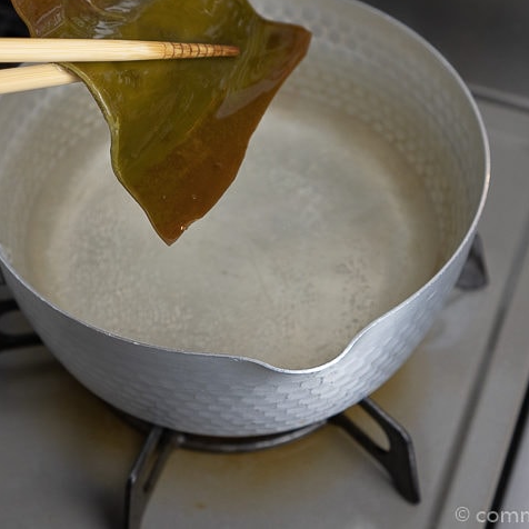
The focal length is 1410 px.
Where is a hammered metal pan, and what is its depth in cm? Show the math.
Location: (262, 251)
Opposite edges: (22, 305), (485, 158)
Size in pixels = sqrt((485 - 22)**2 + (305 - 158)**2) = 486 px
Physical size ~ 17.7 cm
Distance from the camera = focal length * physical size / size in pixels = 1410 * 17.7 / 486 = 51.4 cm
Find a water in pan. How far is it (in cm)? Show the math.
Location: (250, 246)
Opposite edges: (20, 269), (433, 222)
Size in pixels = sqrt((433 - 20)**2 + (269 - 222)**2) = 416 px
Physical size ~ 15.5 cm
Distance from the camera = focal length * physical size / size in pixels = 1410 * 15.5 / 416 = 52.5 cm
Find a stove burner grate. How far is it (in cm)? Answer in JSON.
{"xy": [172, 439], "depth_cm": 47.9}
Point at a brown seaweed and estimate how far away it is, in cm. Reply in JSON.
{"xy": [167, 96], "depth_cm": 46.4}
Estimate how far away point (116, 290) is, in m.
0.510
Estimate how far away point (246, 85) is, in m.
0.476
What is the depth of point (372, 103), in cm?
54.8
